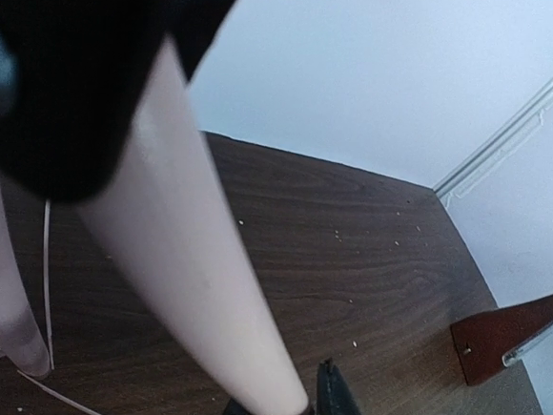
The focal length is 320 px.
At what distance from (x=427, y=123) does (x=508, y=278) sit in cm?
44.6

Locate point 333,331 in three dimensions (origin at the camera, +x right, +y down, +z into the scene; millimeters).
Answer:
(58, 128, 312)

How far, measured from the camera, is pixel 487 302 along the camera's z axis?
1.878 feet

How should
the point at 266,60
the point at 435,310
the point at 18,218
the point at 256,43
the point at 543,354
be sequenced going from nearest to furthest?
the point at 18,218 < the point at 256,43 < the point at 266,60 < the point at 435,310 < the point at 543,354

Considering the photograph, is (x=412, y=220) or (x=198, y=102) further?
(x=412, y=220)

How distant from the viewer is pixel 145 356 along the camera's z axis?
0.203 metres

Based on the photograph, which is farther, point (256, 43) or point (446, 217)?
point (446, 217)

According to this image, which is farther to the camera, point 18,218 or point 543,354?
point 543,354

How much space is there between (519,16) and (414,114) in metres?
0.270

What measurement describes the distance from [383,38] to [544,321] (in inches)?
17.54

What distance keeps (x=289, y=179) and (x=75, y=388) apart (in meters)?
0.343

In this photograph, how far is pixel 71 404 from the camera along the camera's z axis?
15.2 centimetres

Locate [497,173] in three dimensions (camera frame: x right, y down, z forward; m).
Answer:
(0.559, -0.088, 0.678)

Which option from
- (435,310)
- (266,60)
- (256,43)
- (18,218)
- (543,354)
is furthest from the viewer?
(543,354)

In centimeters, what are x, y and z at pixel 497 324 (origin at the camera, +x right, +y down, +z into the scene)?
(32.0, 17.1, 36.9)

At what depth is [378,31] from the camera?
0.352 m

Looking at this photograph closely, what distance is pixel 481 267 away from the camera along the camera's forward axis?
695 mm

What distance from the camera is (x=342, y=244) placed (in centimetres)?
40.7

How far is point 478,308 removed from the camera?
20.88 inches

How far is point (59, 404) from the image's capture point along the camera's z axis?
0.486ft

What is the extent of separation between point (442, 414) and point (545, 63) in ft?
2.328

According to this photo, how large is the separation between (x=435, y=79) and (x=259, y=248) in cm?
39.0

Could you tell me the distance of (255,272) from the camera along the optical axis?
0.306m
